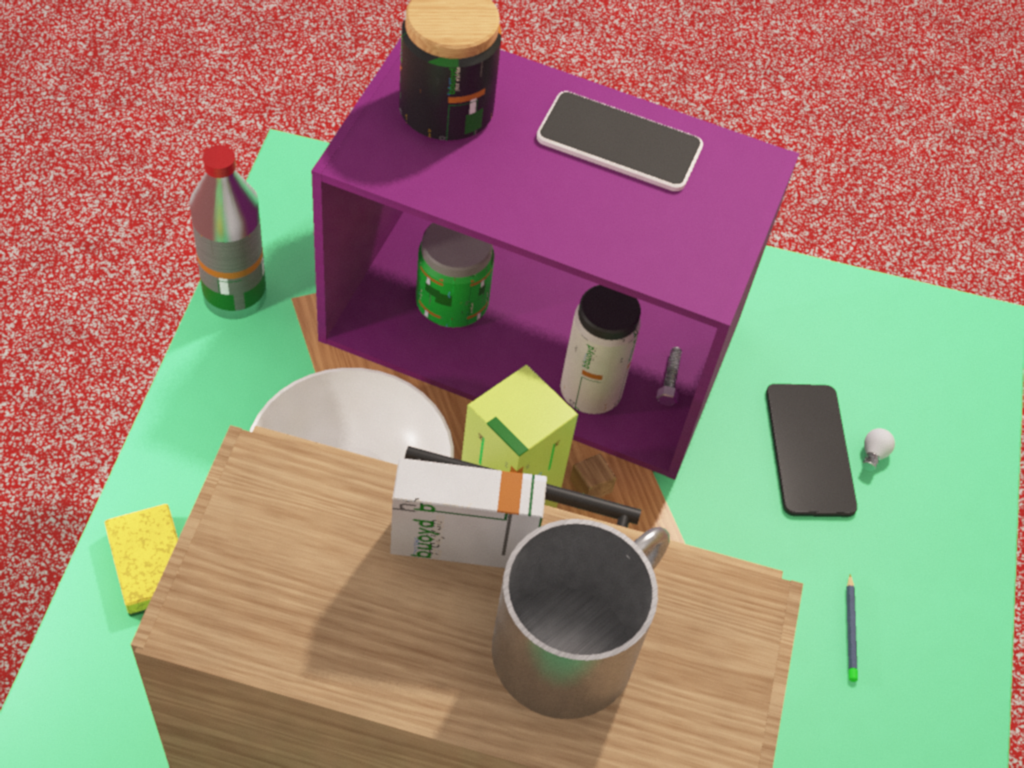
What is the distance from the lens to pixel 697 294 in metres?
1.253

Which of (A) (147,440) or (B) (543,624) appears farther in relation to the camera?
(A) (147,440)

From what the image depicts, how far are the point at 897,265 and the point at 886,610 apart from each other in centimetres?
127.7

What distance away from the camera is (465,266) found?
1.441 metres

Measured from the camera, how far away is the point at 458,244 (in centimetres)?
145.6

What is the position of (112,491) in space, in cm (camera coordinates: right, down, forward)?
(-38.2, 10.3, 139.1)

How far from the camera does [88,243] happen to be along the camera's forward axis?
242.7cm

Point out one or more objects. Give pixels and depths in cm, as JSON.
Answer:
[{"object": "phone", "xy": [810, 451], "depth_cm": 147.5}, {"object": "jar", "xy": [453, 276], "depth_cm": 144.8}]

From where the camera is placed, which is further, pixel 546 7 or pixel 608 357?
pixel 546 7

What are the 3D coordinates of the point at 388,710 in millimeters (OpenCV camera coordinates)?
(-73, 193, 861)

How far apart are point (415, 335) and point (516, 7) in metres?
1.500

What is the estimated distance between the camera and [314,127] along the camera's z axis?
261.7 cm

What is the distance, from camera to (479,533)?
885mm

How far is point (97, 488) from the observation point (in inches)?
85.47

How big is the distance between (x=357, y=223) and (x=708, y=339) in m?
0.389

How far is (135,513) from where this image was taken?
1.350 meters

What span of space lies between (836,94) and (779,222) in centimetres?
36.1

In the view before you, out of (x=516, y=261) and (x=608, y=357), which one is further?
(x=516, y=261)
